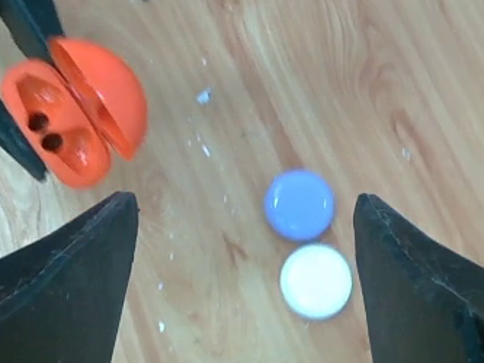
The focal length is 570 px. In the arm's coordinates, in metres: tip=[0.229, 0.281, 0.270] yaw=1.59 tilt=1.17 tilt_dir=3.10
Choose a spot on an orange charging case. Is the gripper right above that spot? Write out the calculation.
Orange charging case: pixel (77, 108)
Spot straight below the gripper: (205, 271)
Offset right in the picture ≈ -0.052 m
Offset up in the picture ≈ 0.040 m
Picture right, in the arm's axes = (cos(yaw), sin(yaw)) = (cos(1.59), sin(1.59)) = (-0.019, 1.000)
Picture up, in the arm's axes = (-sin(yaw), cos(yaw)) = (-1.000, -0.019)
Move = offset right × picture right + offset up × picture up = -0.052 × (-0.019, 1.000) + 0.040 × (-1.000, -0.019) = (-0.039, -0.053) m
New position = tip + move = (0.229, 0.281) + (-0.039, -0.053) = (0.190, 0.228) m
Length of the move = √((-0.039)² + (-0.053)²) = 0.066 m
Lined up (within 0.02 m)? 0.066 ≥ 0.02, so no
